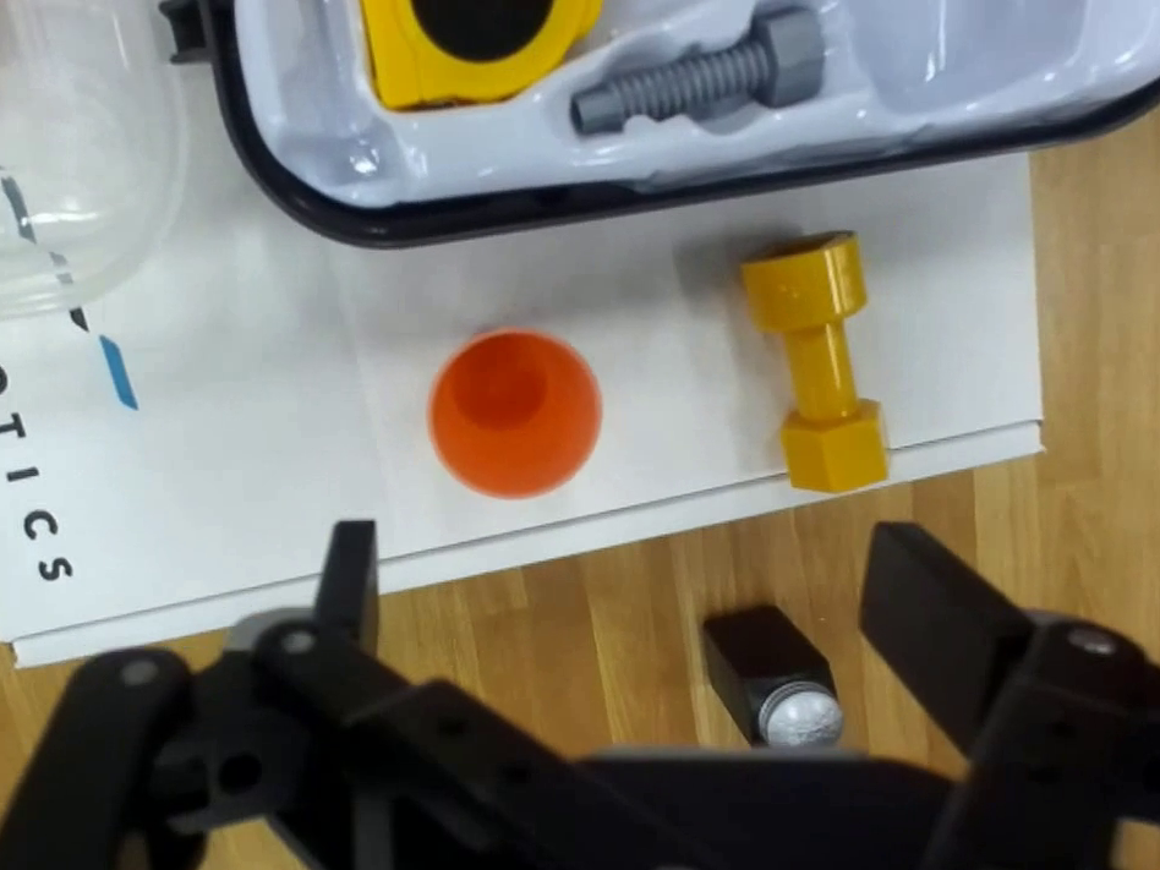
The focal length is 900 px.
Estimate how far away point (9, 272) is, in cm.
25.2
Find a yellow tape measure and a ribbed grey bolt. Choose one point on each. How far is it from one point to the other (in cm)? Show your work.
Yellow tape measure: pixel (460, 50), depth ≈ 19.2 cm
Ribbed grey bolt: pixel (765, 69), depth ≈ 19.4 cm
Offset across the image ≈ 6.6 cm
Depth offset = 19.4 - 19.2 = 0.2 cm
Total distance = sqrt(offset across the image^2 + depth offset^2) = sqrt(6.6^2 + 0.2^2) = 6.6 cm
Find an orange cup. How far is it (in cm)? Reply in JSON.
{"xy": [514, 395], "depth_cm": 26.0}
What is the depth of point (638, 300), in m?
0.257
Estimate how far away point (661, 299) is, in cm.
25.7
